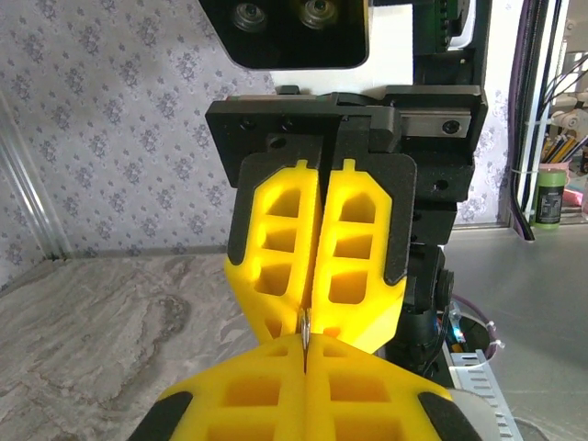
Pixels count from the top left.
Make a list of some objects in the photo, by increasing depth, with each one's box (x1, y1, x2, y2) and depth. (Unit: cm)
white perforated metal bracket: [449, 350, 524, 441]; 42.1 cm
green jar: [533, 168, 568, 230]; 64.7 cm

